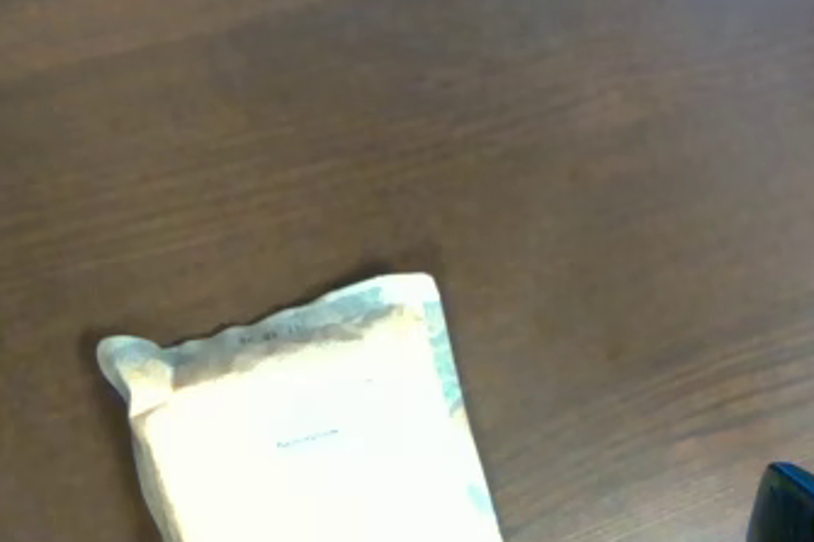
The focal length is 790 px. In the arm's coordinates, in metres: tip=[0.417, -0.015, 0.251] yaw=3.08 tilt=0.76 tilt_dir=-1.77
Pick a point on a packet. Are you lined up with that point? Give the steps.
Packet: at (302, 436)
Where the gripper would land if it went straight down: (285, 484)
Error right in the picture ~ 0.007 m
Error up in the picture ~ 0.018 m
Picture right, in the arm's axes = (cos(yaw), sin(yaw)) = (cos(3.08), sin(3.08)) = (-0.998, 0.062)
Picture up, in the arm's axes = (-sin(yaw), cos(yaw)) = (-0.062, -0.998)
Move = error right * picture right + error up * picture up = 0.007 * (-0.998, 0.062) + 0.018 * (-0.062, -0.998) = (-0.008, -0.018) m
New position = tip + move = (0.417, -0.015) + (-0.008, -0.018) = (0.409, -0.033) m
Length of the move = sqrt((-0.008)**2 + (-0.018)**2) = 0.01970 m
Lined up (within 0.02 m)? 0.01970 < 0.02, so yes
